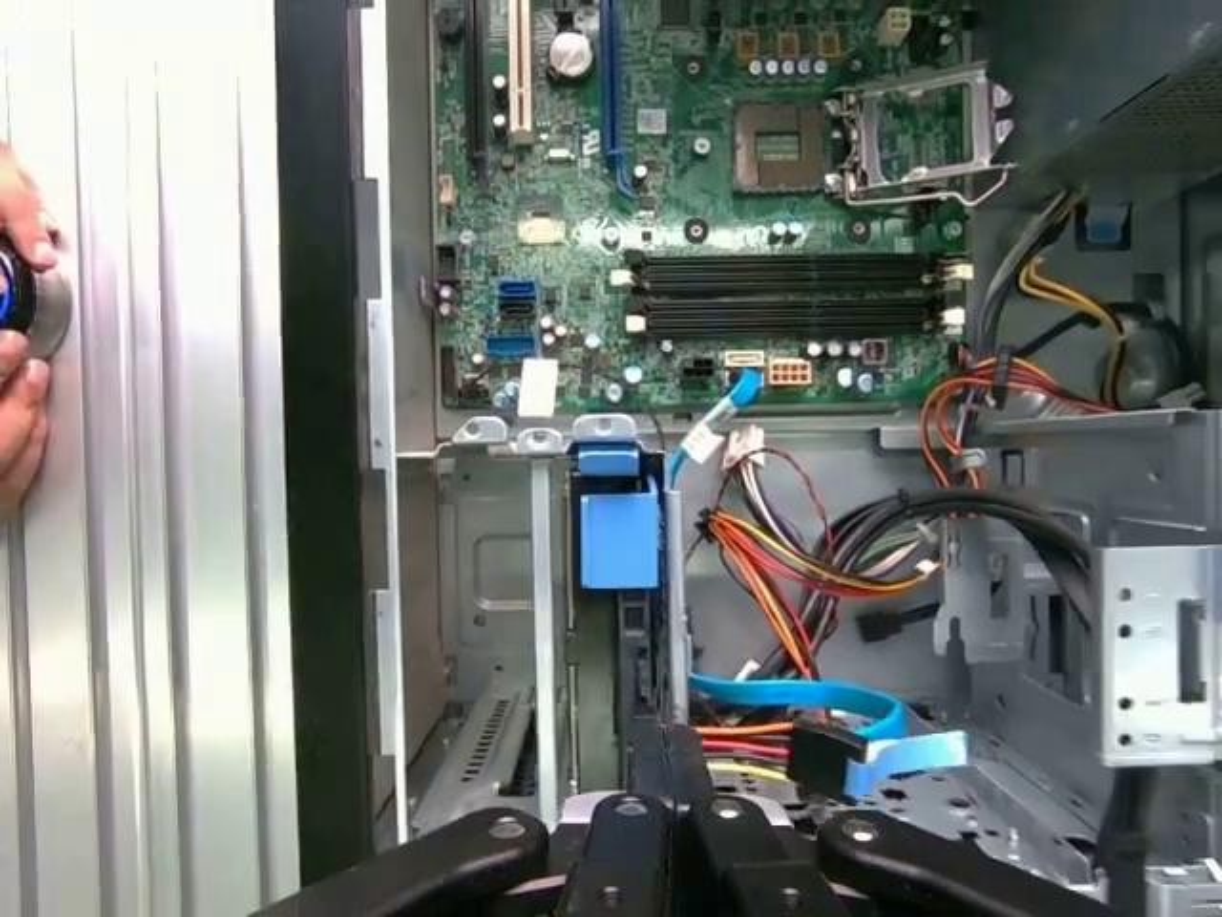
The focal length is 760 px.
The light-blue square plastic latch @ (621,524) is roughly 2.2 cm across.
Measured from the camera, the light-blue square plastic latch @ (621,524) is 20.9 cm away.
